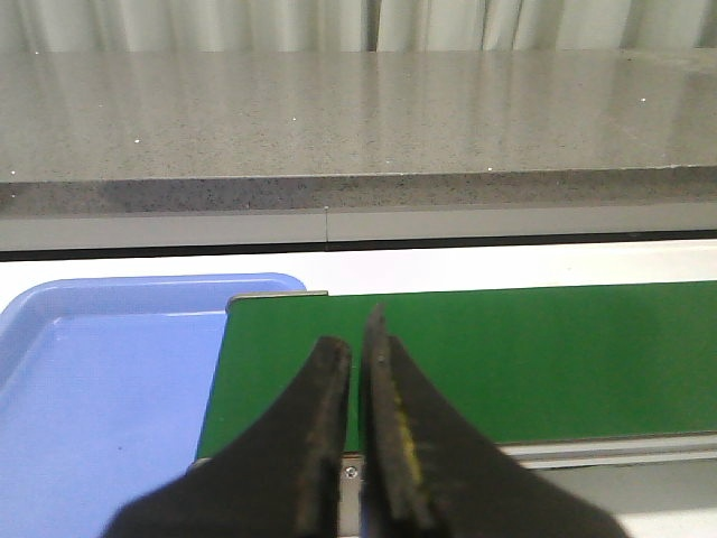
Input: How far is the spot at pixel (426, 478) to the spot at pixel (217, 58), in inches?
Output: 42.9 in
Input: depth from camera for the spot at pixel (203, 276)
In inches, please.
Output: 20.7 in
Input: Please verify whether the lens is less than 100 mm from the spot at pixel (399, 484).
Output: Yep
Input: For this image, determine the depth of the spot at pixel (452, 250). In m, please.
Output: 0.625 m
